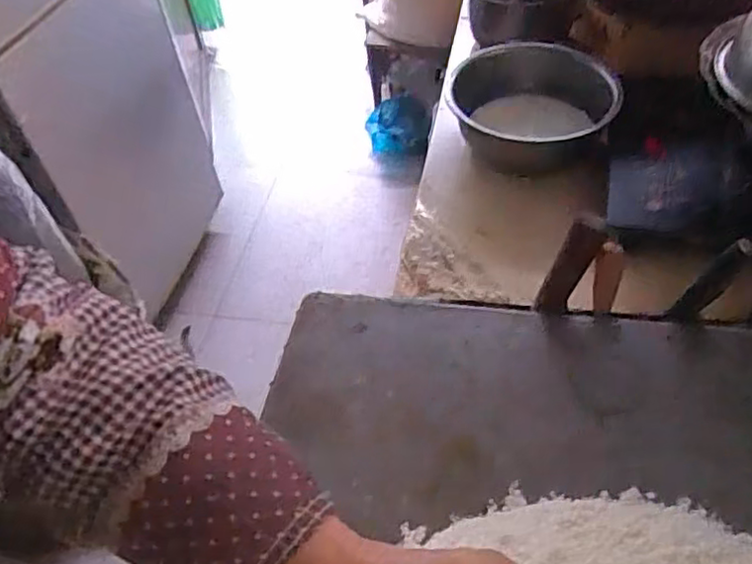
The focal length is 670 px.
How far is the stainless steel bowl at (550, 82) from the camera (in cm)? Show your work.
Edge pixels: (444, 99), (623, 99)
Physical span ≈ 22.1 cm
Span in pixels = 623 - 444 = 179 px
Depth = focal length · physical span / span in pixels = 670 · 22.1 / 179 = 82.7 cm
